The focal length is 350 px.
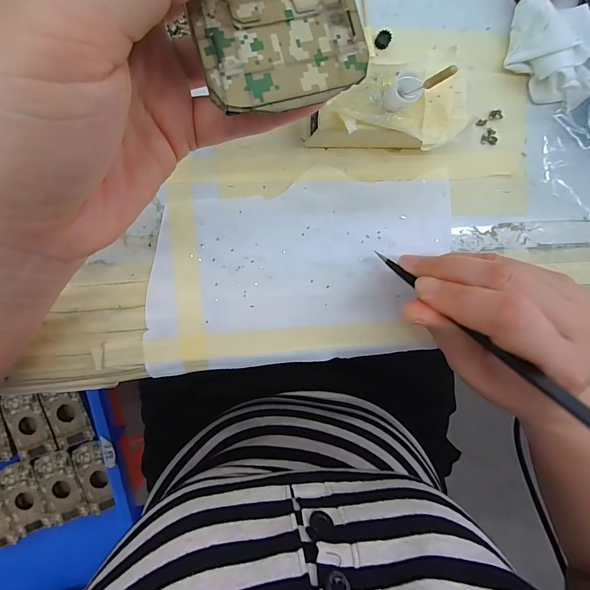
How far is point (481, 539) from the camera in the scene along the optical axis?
0.202m

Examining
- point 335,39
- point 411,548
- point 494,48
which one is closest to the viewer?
point 335,39

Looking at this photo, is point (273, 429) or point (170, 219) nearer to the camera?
point (170, 219)

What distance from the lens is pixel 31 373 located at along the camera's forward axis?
195mm

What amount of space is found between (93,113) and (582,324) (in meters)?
0.197

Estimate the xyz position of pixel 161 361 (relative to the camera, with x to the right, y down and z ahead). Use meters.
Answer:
(-0.081, 0.039, 0.207)

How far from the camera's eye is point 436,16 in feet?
0.670

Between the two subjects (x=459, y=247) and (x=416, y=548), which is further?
(x=459, y=247)

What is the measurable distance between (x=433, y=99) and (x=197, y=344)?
18.6 cm

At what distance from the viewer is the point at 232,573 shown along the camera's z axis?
16.8 centimetres

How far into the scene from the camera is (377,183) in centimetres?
21.2

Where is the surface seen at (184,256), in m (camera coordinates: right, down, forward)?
(-0.066, -0.023, 0.201)

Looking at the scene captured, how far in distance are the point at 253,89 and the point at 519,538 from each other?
465 mm

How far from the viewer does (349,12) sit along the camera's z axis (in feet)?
0.325

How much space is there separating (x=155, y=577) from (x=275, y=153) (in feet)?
0.719

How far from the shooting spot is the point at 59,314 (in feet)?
0.619

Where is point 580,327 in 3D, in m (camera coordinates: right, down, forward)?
(0.119, 0.013, 0.159)

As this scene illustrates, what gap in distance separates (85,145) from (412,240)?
0.616 feet

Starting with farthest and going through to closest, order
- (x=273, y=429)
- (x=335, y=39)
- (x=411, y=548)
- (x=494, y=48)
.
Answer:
(x=273, y=429) > (x=494, y=48) > (x=411, y=548) > (x=335, y=39)

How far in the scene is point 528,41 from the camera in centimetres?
20.2

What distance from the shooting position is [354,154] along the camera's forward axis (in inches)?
8.23

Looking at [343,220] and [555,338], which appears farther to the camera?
[343,220]

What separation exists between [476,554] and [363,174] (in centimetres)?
20.6
